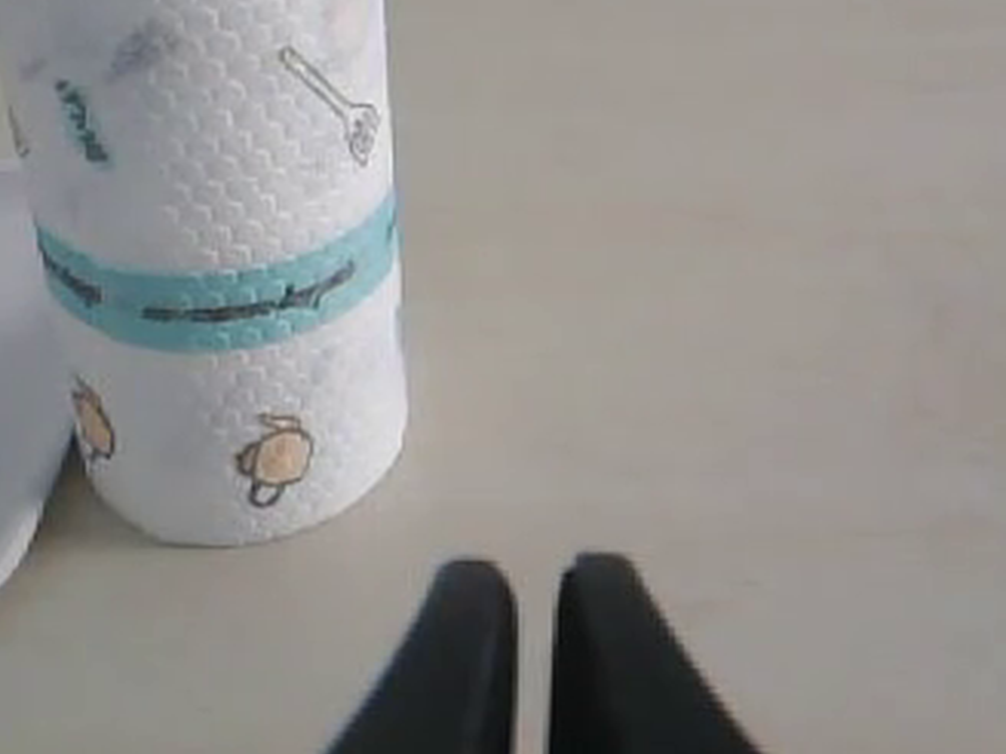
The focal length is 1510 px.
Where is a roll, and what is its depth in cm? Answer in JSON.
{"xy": [188, 50], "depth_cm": 29.5}
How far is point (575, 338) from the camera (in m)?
0.43
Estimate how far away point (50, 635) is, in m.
0.35
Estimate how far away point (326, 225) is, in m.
0.33
